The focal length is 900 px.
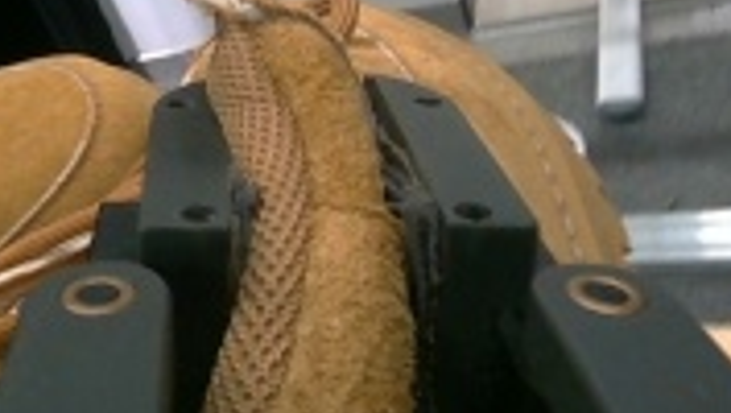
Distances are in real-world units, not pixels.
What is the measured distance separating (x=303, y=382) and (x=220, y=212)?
17 mm

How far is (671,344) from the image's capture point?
7.5 centimetres

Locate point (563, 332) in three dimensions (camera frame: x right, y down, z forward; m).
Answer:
(0.015, 0.010, 0.076)

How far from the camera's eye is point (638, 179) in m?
1.39

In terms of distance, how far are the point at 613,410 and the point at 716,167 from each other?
54.75 inches

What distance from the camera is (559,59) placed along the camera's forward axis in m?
1.62

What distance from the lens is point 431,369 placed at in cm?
8.7

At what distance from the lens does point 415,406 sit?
8.7 cm

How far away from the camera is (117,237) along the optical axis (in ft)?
0.29

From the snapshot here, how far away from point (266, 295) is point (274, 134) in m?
0.02

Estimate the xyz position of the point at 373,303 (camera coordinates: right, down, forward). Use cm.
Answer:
(0.0, 0.9, 8.5)

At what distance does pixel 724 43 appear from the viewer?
154.5cm

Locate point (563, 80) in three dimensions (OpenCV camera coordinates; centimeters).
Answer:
(33.0, -21.8, 158.4)

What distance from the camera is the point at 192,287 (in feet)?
0.27

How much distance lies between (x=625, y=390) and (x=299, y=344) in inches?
1.08

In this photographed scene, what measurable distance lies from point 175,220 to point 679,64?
1565 mm

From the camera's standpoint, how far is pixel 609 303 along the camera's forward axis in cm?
8.2
